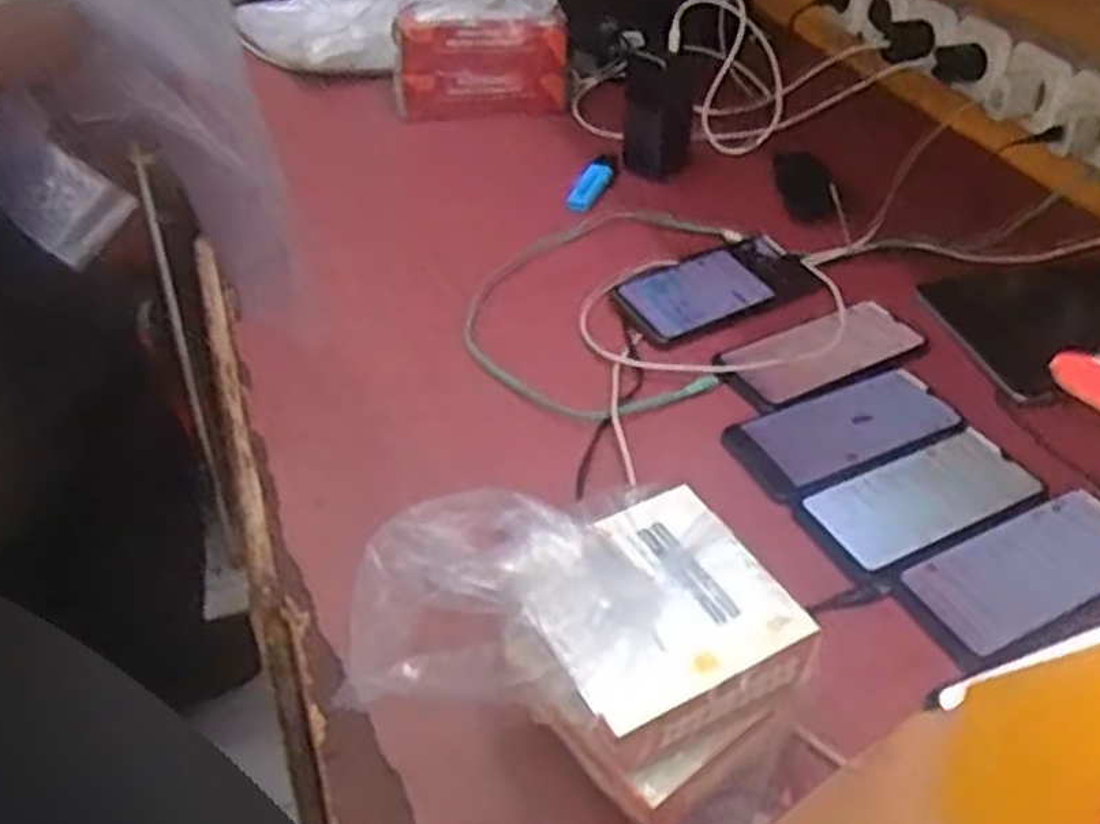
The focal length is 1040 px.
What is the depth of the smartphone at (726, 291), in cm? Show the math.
Edge pixels: (628, 320), (796, 255)
Actual span across the view ≈ 15.3 cm
Apparent span = √((796 - 628)² + (320 - 255)²) = 180 px
Depth = focal length × actual span / apparent span = 1040 × 15.3 / 180 = 88.4 cm
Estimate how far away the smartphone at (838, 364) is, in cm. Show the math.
Edge pixels: (736, 386), (902, 322)
Actual span across the view ≈ 13.9 cm
Apparent span = √((902 - 736)² + (386 - 322)²) = 178 px
Depth = focal length × actual span / apparent span = 1040 × 13.9 / 178 = 81.2 cm
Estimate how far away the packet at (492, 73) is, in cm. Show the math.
Edge pixels: (395, 68), (568, 67)
Actual span across the view ≈ 18.8 cm
Apparent span = √((568 - 395)² + (68 - 67)²) = 173 px
Depth = focal length × actual span / apparent span = 1040 × 18.8 / 173 = 113.0 cm
